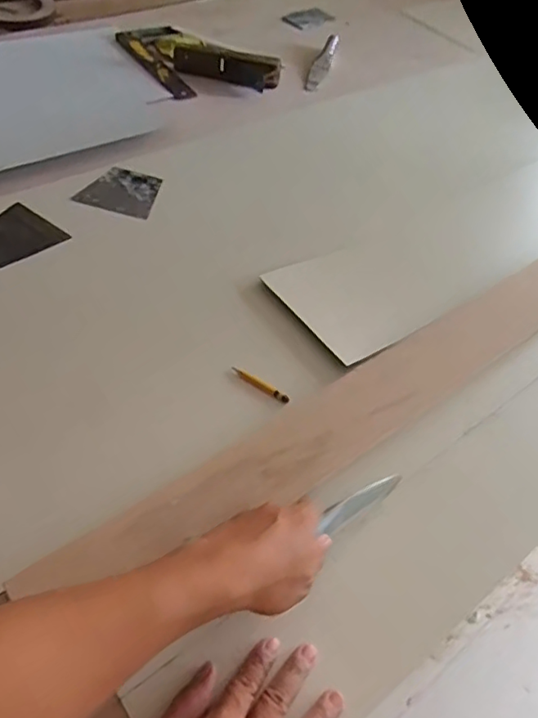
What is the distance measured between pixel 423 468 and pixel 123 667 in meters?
0.360

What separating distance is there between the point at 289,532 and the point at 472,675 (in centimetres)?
100.5

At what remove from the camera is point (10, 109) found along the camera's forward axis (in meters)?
1.128

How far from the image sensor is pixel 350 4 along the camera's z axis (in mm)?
1388

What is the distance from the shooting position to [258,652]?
44.3 centimetres

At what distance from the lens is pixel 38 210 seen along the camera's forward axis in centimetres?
78.3

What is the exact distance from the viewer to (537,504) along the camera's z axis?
0.586 metres

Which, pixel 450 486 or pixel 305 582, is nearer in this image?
pixel 305 582

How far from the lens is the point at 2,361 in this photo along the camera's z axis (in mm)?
815

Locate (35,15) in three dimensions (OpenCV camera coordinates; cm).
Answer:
(-71.8, -105.6, 175.6)

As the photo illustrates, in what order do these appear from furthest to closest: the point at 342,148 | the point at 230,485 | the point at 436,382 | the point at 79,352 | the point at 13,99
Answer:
the point at 13,99, the point at 342,148, the point at 79,352, the point at 436,382, the point at 230,485

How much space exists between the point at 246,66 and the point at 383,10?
588 mm

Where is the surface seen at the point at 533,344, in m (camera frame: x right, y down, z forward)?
(0.324, -0.018, 0.699)

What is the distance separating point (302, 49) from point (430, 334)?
30.76 inches

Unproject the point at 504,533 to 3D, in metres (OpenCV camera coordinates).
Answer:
(0.236, 0.174, 0.570)

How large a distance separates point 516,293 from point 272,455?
1.329ft

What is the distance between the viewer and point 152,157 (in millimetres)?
858

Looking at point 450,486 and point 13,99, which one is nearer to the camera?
point 450,486

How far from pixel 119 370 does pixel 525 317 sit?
0.582m

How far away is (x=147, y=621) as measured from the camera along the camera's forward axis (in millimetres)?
332

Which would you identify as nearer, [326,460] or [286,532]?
[286,532]

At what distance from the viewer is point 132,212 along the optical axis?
791 mm

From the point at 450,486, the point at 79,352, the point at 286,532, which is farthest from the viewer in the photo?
the point at 79,352
